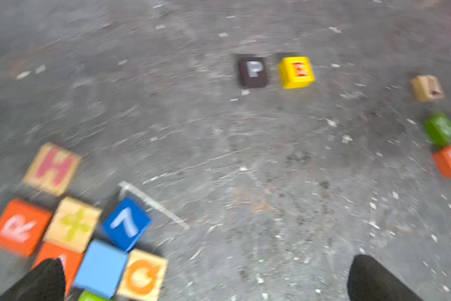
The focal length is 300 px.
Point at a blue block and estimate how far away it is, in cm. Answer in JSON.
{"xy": [103, 264], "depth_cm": 22.4}
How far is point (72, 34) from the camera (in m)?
0.29
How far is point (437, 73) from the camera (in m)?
0.44
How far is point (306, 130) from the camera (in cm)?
33.7
